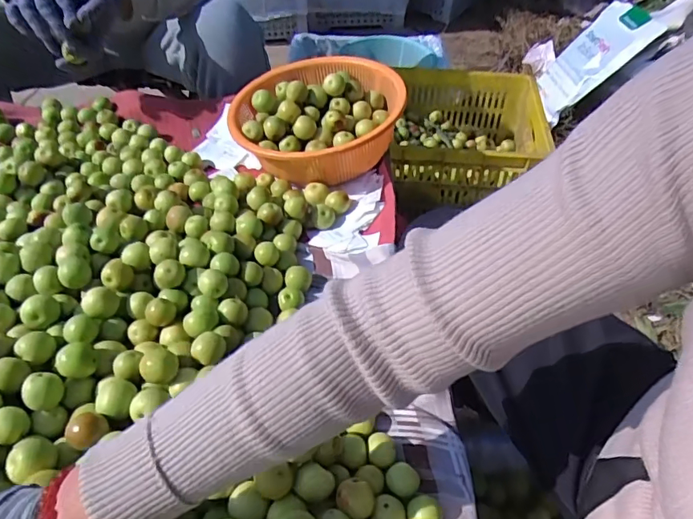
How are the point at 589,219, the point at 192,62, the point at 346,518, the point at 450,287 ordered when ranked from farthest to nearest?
the point at 192,62, the point at 346,518, the point at 450,287, the point at 589,219

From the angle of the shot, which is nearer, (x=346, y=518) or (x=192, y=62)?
(x=346, y=518)

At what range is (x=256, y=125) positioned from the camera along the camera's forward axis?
0.76 meters

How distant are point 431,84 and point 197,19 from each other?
575mm

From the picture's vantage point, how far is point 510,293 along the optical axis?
24.6cm

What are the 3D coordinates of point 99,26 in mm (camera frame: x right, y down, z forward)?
(-406, -384, 832)

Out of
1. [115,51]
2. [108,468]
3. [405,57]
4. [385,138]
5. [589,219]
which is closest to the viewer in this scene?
[589,219]

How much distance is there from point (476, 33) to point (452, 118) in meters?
0.96

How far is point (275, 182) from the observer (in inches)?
29.55

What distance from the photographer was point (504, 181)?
106.1 cm

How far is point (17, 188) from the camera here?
76.5cm

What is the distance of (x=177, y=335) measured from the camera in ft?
1.76

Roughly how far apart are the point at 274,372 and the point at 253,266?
0.32 meters

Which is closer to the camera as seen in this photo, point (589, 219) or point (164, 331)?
point (589, 219)

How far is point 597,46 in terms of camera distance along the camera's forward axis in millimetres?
1513

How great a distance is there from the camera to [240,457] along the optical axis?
0.952 feet

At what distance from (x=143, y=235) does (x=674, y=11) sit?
5.148 feet

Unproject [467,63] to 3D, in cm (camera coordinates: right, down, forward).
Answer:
(48.5, -78.6, 198.3)

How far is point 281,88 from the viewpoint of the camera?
0.85 m

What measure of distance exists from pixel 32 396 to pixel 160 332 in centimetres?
12.5

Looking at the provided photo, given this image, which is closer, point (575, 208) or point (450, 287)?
point (575, 208)

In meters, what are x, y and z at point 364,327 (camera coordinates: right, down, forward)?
(0.010, 0.039, 0.282)

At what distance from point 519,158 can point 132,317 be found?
0.77 m
